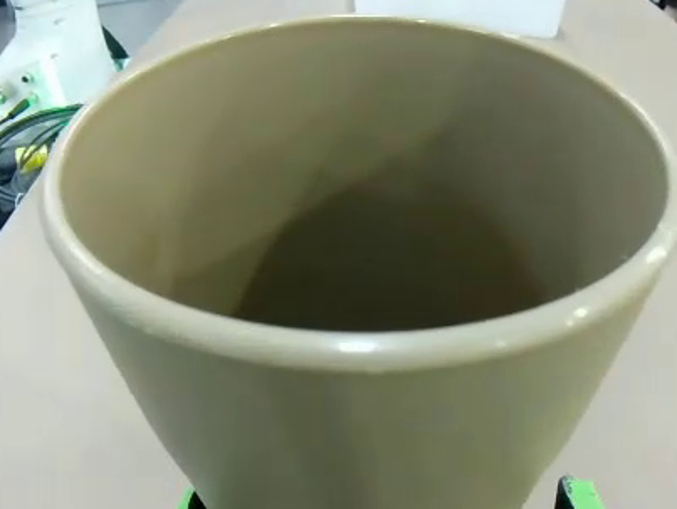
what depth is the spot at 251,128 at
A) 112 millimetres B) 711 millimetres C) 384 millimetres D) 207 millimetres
A)

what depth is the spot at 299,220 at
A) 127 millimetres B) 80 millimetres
A)

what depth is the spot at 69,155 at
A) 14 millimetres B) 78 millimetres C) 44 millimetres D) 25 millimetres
B)

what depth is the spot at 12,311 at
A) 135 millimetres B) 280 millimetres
B)

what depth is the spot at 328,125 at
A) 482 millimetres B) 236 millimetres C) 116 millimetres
C)

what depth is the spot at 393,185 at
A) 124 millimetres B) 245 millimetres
A)

